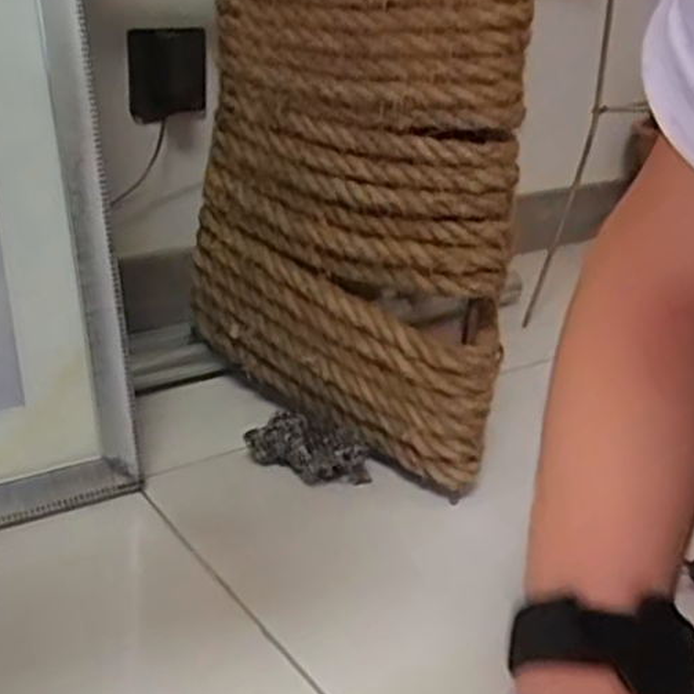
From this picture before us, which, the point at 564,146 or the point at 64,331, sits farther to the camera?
the point at 564,146

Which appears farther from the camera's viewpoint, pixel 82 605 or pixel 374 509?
pixel 374 509

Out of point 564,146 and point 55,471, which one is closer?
point 55,471

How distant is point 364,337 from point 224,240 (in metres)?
0.174

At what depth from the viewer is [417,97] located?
63.7 cm

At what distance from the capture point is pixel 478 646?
1.715 feet

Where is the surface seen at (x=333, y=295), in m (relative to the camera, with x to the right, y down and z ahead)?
(-0.011, -0.040, 0.702)

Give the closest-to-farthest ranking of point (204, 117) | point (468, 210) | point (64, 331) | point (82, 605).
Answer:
point (82, 605) → point (468, 210) → point (64, 331) → point (204, 117)

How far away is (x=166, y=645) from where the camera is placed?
1.792 feet

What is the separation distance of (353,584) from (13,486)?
25.1 cm

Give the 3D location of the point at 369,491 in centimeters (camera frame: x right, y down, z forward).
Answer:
(1.6, 11.1, 68.8)

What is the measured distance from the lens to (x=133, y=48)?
2.857 feet

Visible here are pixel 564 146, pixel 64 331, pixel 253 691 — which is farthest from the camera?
pixel 564 146

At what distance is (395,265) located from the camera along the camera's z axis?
2.166 ft

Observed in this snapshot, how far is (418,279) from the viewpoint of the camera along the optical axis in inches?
25.48

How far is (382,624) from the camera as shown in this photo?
554 mm

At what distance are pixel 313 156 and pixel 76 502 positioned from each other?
32.8cm

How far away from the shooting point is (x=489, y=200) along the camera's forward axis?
24.53 inches

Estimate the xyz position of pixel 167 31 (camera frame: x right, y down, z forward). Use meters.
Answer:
(-0.187, -0.331, 0.904)

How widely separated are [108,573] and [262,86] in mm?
410

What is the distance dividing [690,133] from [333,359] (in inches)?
19.30

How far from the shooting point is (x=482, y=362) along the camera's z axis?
654 millimetres

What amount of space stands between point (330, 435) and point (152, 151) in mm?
414
